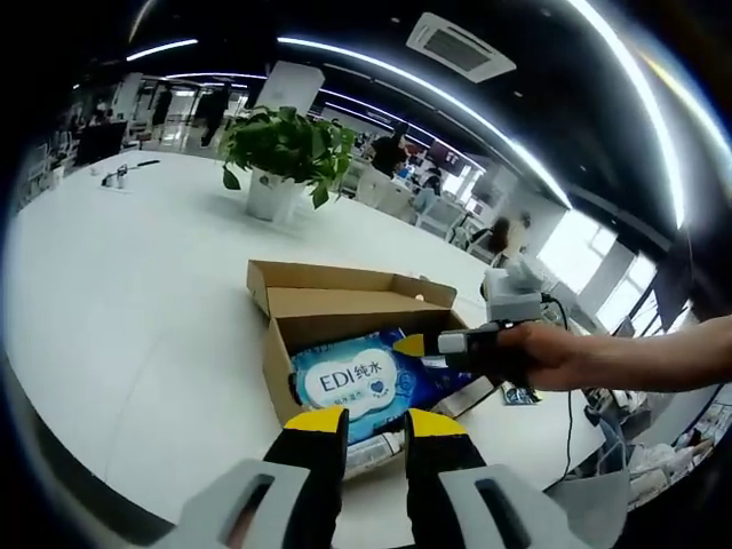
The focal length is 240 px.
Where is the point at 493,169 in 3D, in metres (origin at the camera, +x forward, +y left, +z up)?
(4.830, -2.870, 3.135)

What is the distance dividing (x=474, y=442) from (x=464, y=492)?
0.323 m

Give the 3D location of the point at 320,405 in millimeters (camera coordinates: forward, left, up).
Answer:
(224, 57, -110)

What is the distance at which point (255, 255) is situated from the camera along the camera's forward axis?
0.418m

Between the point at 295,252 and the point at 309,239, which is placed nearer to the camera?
the point at 295,252

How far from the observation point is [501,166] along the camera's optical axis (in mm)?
4695

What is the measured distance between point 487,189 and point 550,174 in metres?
1.951

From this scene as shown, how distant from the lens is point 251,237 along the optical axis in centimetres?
45.9

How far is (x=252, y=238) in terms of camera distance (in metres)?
0.456

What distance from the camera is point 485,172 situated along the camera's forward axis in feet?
16.122

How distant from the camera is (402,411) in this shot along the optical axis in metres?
0.256

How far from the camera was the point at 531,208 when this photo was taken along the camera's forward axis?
4.428 m

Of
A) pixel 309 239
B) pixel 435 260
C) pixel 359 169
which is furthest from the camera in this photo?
pixel 359 169

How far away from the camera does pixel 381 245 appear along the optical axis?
74.4 cm

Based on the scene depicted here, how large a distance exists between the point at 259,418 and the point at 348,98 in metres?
6.288

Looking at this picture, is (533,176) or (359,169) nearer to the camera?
(359,169)

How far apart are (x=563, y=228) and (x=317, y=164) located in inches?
209.90
